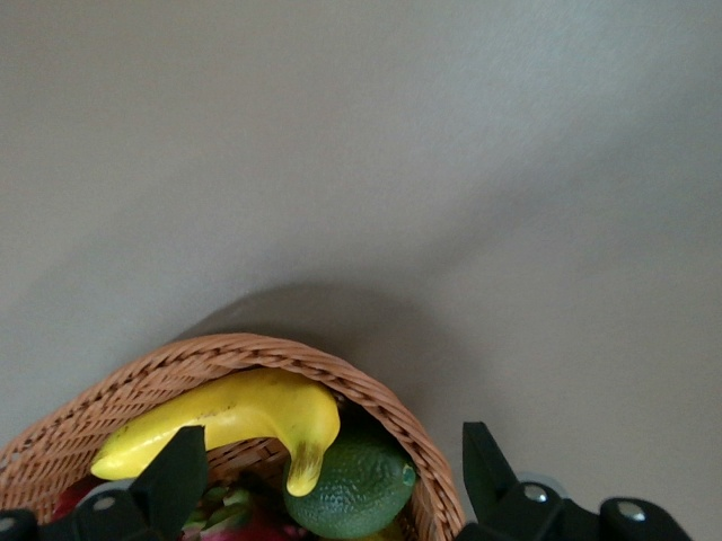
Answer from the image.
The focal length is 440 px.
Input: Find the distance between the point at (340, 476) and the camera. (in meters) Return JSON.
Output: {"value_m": 0.229}
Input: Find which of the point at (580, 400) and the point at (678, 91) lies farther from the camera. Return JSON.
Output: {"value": "point at (580, 400)"}
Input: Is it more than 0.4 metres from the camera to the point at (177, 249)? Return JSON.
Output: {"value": false}
